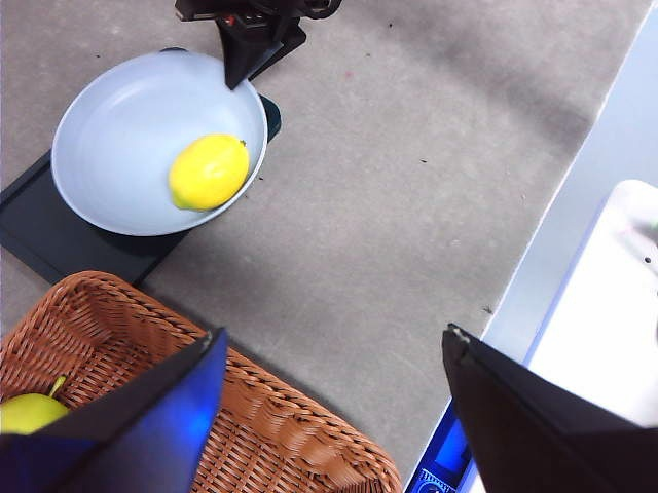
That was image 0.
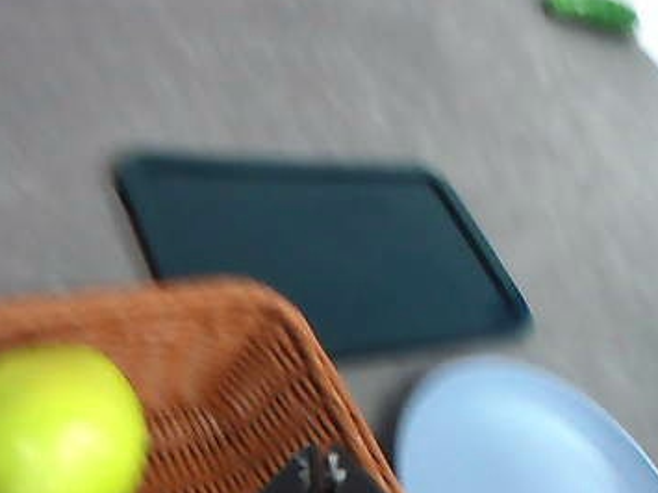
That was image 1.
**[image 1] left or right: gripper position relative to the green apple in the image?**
right

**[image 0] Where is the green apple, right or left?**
left

